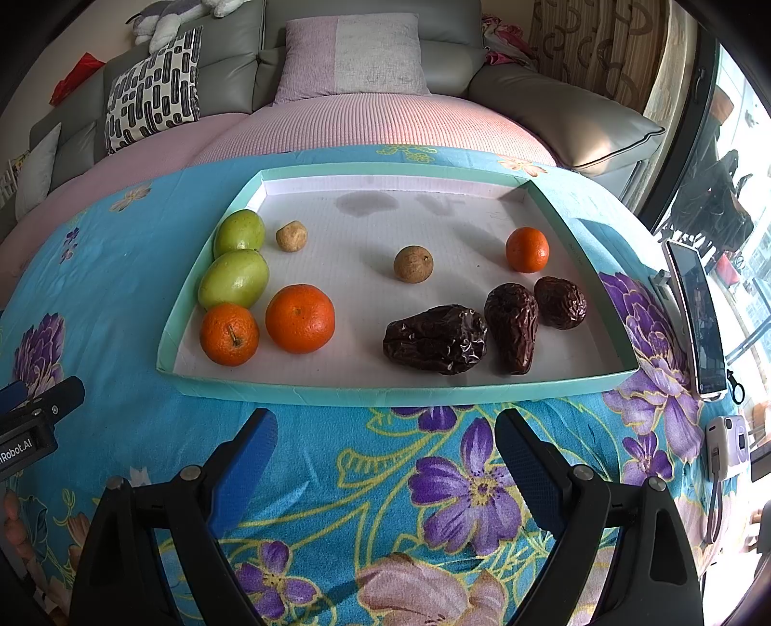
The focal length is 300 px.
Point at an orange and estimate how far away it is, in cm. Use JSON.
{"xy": [301, 314], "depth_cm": 14.6}
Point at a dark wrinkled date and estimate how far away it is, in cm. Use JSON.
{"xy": [443, 340], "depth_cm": 14.5}
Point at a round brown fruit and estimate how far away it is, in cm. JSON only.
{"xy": [413, 264], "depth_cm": 18.3}
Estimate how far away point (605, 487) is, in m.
0.06
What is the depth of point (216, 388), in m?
0.13
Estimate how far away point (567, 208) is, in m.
0.29
